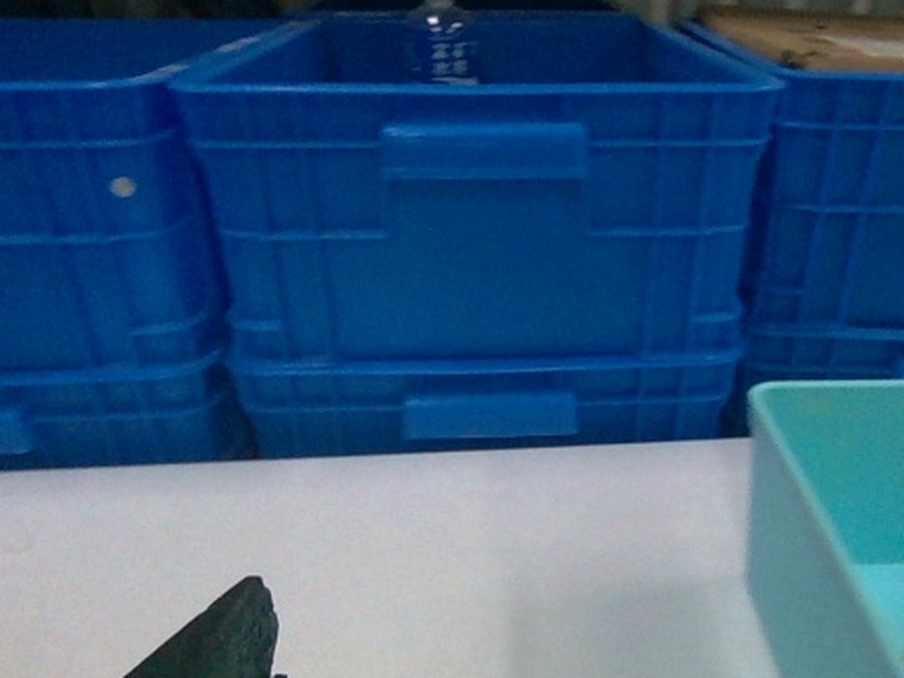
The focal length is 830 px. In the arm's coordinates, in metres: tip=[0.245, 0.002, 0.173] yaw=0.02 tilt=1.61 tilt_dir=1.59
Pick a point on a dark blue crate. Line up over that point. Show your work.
Dark blue crate: pixel (555, 208)
Where the gripper would land: below the picture
Gap right in the picture ~ -0.006 m
Gap up in the picture ~ 0.379 m
Picture right, in the arm's axes = (cos(yaw), sin(yaw)) = (cos(0.02), sin(0.02)) = (1.000, 0.020)
Picture up, in the arm's axes = (-sin(yaw), cos(yaw)) = (-0.020, 1.000)
Move = gap right * picture right + gap up * picture up = -0.006 * (1.000, 0.020) + 0.379 * (-0.020, 1.000) = (-0.014, 0.379) m
New position = tip + move = (0.245, 0.002) + (-0.014, 0.379) = (0.231, 0.381) m
Length of the move = sqrt((-0.014)**2 + 0.379**2) = 0.379 m
Lined up before the move (within 0.02 m)? 0.379 >= 0.02, so no
